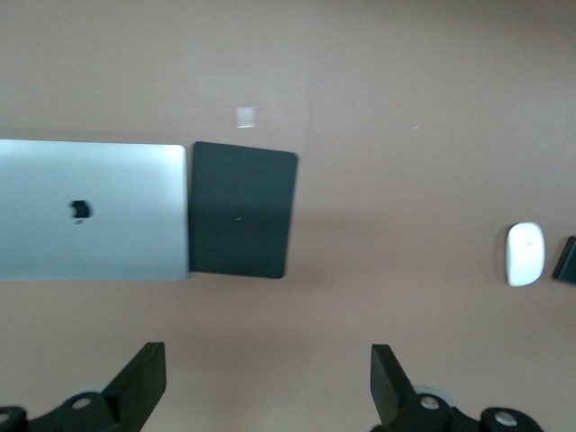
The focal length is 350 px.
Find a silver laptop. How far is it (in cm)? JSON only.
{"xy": [93, 211], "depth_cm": 51.9}
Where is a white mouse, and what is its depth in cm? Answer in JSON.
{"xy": [525, 243], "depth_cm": 58.5}
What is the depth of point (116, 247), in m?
0.536
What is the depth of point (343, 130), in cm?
54.1
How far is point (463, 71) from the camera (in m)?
0.538
